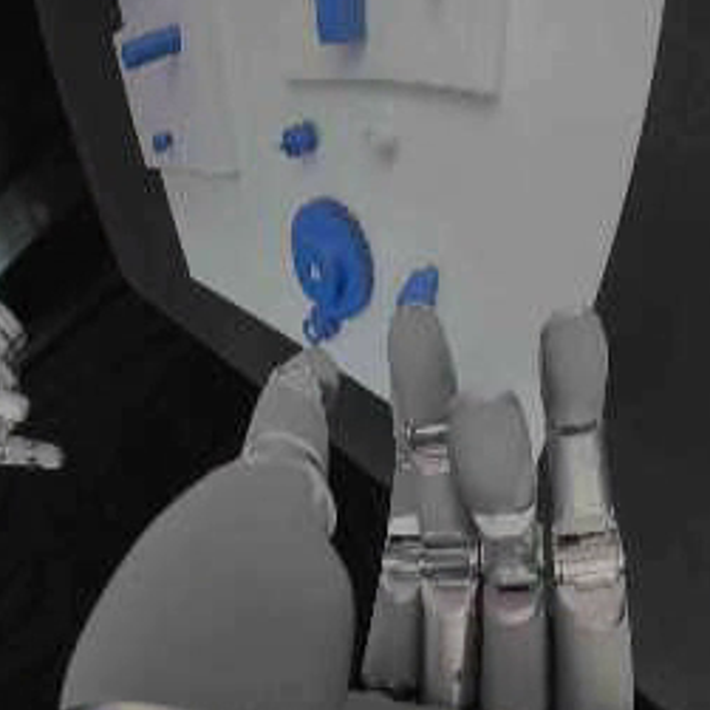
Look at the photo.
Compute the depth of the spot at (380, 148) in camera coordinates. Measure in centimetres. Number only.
17.7
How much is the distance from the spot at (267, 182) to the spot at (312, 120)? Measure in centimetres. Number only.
6.2
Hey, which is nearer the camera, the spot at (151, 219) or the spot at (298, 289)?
spot at (298, 289)
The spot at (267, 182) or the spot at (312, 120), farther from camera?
spot at (267, 182)
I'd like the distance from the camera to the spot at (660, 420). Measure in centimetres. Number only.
14.3
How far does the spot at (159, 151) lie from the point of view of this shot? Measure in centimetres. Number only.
27.6
